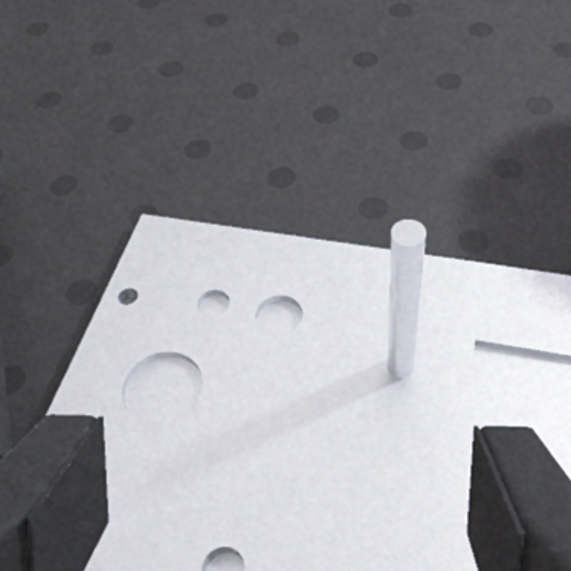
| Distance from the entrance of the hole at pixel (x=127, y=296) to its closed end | 0.6 centimetres |
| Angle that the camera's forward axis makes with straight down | 36 deg |
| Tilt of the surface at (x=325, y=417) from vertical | 90 deg |
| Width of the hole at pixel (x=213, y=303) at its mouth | 1.2 centimetres |
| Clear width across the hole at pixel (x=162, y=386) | 2.7 centimetres |
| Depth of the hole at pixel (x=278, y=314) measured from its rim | 0.4 centimetres |
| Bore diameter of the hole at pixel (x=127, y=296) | 0.7 centimetres |
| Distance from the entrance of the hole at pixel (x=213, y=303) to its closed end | 0.3 centimetres |
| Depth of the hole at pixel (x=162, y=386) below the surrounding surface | 0.3 centimetres |
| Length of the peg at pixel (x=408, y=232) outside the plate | 6.9 centimetres |
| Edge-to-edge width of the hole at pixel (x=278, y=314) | 1.7 centimetres |
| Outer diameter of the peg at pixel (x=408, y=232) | 0.9 centimetres |
